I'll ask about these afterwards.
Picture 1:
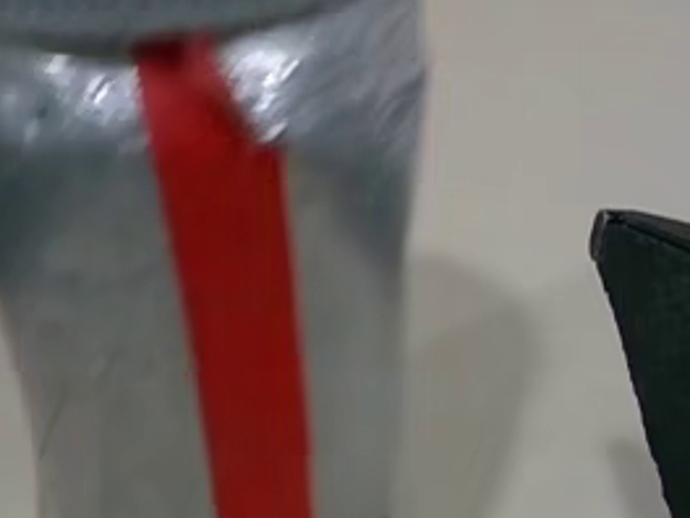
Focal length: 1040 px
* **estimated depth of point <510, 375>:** 186 mm
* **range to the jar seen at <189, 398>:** 98 mm
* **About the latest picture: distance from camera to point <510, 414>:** 179 mm
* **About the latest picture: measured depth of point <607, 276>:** 106 mm
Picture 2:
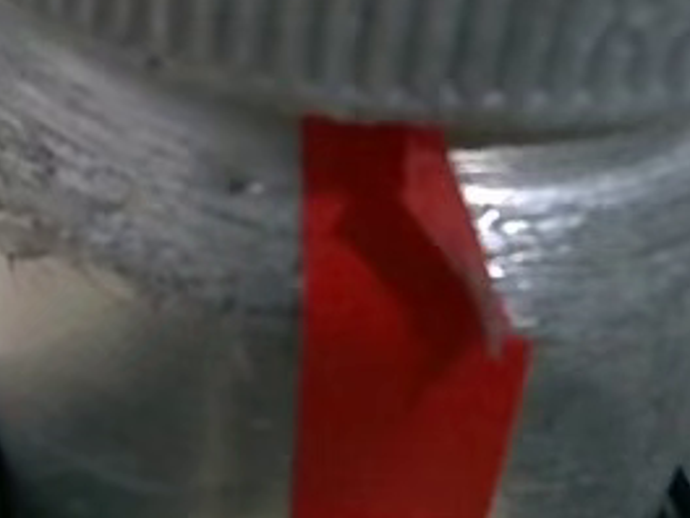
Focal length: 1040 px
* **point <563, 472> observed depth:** 59 mm
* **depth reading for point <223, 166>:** 52 mm
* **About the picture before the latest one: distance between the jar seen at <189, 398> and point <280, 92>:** 32 mm
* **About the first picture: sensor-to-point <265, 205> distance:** 88 mm
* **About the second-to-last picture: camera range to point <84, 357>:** 98 mm
